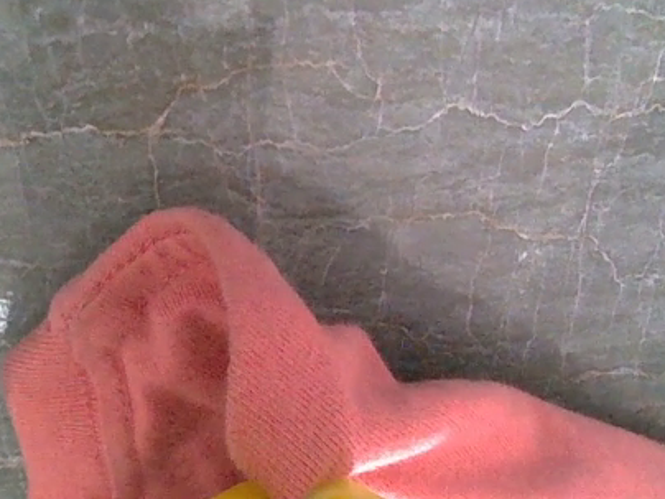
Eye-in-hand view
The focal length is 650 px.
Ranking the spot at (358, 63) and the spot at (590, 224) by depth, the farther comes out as the spot at (590, 224).
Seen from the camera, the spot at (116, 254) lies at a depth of 0.119 metres.
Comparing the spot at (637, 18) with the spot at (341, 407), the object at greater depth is the spot at (637, 18).
